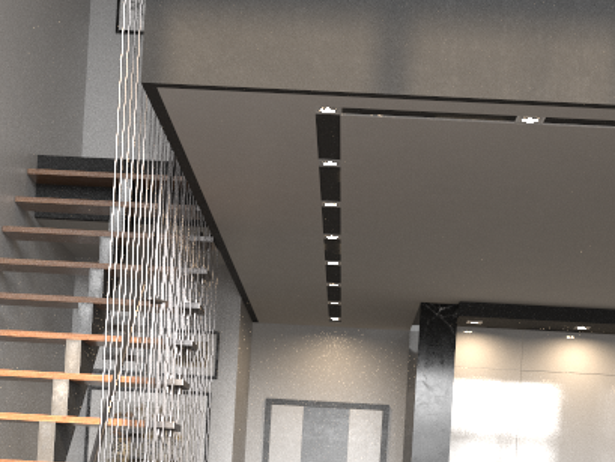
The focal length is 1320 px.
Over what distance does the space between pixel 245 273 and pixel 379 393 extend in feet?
7.91

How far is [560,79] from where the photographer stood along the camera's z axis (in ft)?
15.8

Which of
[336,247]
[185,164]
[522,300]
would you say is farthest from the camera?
[522,300]

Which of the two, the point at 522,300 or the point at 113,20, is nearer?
the point at 522,300

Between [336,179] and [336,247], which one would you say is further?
[336,247]

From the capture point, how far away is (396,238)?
7.14m

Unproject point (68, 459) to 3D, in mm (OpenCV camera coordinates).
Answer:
(-1685, 1583, 9142)

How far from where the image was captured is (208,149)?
18.5 feet

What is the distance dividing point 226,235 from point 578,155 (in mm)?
2445

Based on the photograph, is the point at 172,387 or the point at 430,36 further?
the point at 172,387

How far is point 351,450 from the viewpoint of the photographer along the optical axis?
10.3 metres

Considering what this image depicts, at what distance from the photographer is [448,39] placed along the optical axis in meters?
4.85

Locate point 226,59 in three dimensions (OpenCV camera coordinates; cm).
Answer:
(-29, -58, 485)

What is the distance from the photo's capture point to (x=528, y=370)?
9312mm

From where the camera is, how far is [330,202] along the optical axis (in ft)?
21.1

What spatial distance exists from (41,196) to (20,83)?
0.72 metres

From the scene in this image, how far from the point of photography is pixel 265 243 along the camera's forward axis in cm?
745

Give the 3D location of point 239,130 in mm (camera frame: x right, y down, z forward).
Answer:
(-265, -380, 5347)

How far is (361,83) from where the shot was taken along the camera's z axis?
482 centimetres

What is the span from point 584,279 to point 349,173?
258 centimetres

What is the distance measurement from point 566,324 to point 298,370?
2.34m

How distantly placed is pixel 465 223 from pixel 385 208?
0.47 metres

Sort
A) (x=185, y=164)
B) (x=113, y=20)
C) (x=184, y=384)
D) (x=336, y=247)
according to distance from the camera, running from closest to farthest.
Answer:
1. (x=185, y=164)
2. (x=184, y=384)
3. (x=336, y=247)
4. (x=113, y=20)
